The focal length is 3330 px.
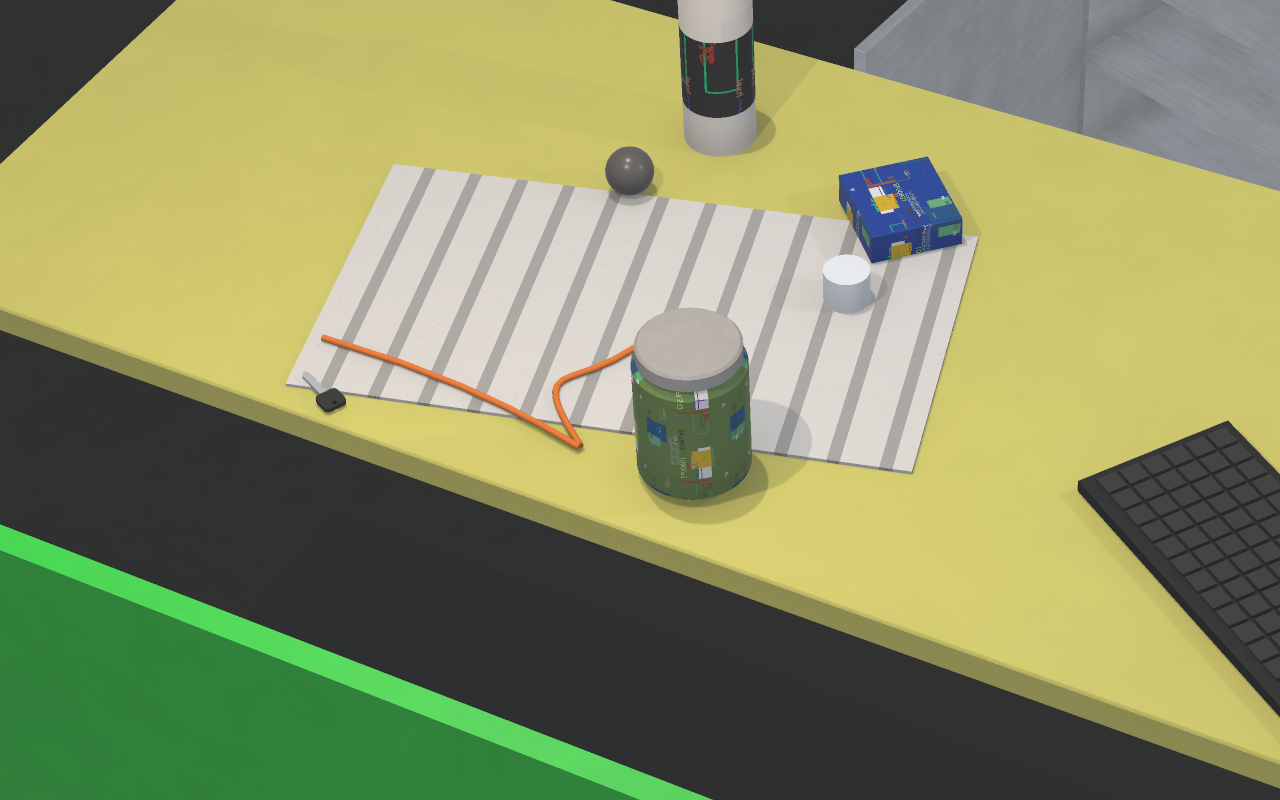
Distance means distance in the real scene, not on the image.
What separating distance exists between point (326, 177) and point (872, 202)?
1.493 feet

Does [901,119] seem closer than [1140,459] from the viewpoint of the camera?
No

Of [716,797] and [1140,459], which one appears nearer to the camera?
[1140,459]

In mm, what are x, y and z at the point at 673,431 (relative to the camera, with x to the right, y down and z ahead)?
(24, 23, 2382)

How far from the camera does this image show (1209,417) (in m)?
2.477

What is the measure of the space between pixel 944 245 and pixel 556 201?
0.318 m

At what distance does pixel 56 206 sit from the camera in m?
2.729

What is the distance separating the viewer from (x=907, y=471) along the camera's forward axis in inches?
96.29

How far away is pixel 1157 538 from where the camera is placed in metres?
2.362

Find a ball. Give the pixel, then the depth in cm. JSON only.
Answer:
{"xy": [629, 170], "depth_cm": 267.0}

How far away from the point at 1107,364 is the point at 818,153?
342 millimetres

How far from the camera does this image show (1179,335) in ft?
8.352

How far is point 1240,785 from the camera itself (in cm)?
342.6

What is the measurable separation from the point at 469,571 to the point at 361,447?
3.953 ft

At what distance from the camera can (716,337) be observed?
238.0cm

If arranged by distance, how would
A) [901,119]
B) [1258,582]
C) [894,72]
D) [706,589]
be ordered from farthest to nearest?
[706,589], [894,72], [901,119], [1258,582]

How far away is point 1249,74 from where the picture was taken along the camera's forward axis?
363.7cm

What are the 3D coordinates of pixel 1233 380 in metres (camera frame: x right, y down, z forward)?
(0.447, -0.015, 2.505)
